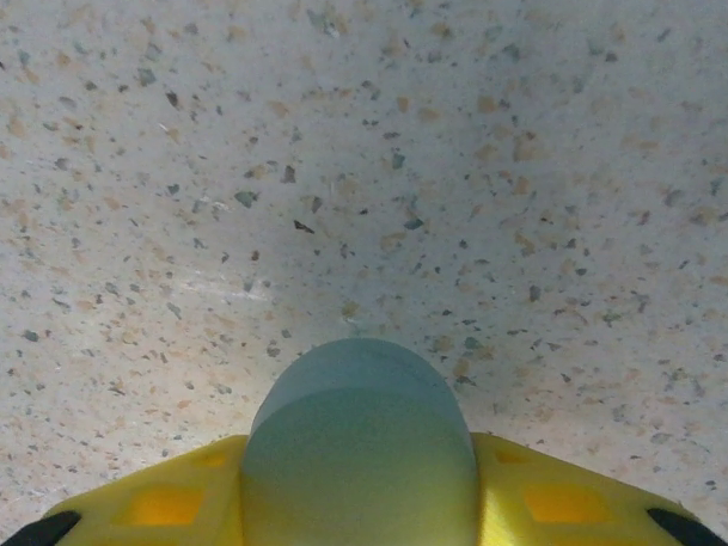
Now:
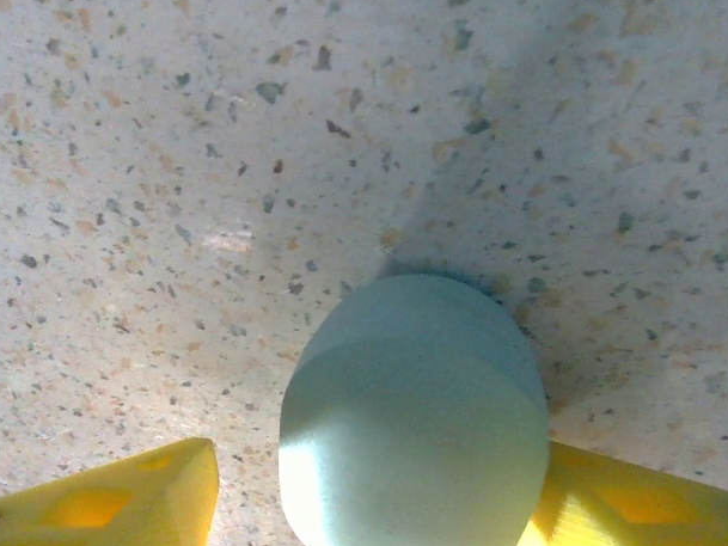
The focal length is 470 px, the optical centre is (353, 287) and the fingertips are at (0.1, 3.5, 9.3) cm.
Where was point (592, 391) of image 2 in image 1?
[525, 425]
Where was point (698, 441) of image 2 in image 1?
[614, 461]
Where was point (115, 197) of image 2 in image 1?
[113, 281]
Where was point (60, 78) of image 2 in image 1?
[66, 187]
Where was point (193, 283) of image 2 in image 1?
[182, 351]
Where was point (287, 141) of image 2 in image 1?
[262, 236]
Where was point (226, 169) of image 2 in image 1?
[211, 257]
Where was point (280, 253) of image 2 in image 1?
[259, 324]
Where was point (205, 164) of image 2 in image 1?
[192, 254]
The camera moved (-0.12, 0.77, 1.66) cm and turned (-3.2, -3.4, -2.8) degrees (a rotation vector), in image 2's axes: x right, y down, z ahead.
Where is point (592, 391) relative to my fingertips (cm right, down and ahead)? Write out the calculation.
Match in image 1: (525, 425)
Lens distortion: small
With the camera's turn undone = (525, 425) rotated by (3.2, 3.4, 2.8) degrees = (548, 409)
Parallax in x = 548 − 592 = -44 px
Pixels from centre = 548 − 353 = 195 px
Depth = (focal length × move right − pixels from centre × move ahead) ÷ parallax = (470 × (-0.12) − 195 × 1.66) ÷ (-44) = (-56.4 − 323.7) ÷ (-44) = -380.1 ÷ (-44) = 8.6 cm
Right of the camera = (x − centre x) × depth ÷ focal length = (592 − 353) × 8.6 ÷ 470 = 4.4 cm
Down from the camera = (y − centre y) × depth ÷ focal length = (391 − 287) × 8.6 ÷ 470 = 1.9 cm
Offset = (right, down, depth) − fingertips = (4.4, 1.9, 8.6) − (0.1, 3.5, 9.3) = (4.3, -1.6, -0.7) cm
Would closing now pinch that exact spot? maybe
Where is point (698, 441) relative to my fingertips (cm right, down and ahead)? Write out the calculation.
Match in image 1: (614, 461)
Lens distortion: small
With the camera's turn undone = (614, 461) rotated by (3.2, 3.4, 2.8) degrees = (638, 450)
Parallax in x = 638 − 698 = -60 px
Pixels from centre = 638 − 353 = 285 px
Depth = (focal length × move right − pixels from centre × move ahead) ÷ parallax = (470 × (-0.12) − 285 × 1.66) ÷ (-60) = (-56.4 − 473.1) ÷ (-60) = -529.5 ÷ (-60) = 8.8 cm
Right of the camera = (x − centre x) × depth ÷ focal length = (698 − 353) × 8.8 ÷ 470 = 6.5 cm
Down from the camera = (y − centre y) × depth ÷ focal length = (441 − 287) × 8.8 ÷ 470 = 2.9 cm
Offset = (right, down, depth) − fingertips = (6.5, 2.9, 8.8) − (0.1, 3.5, 9.3) = (6.4, -0.6, -0.5) cm
Would closing now pinch that exact spot? no
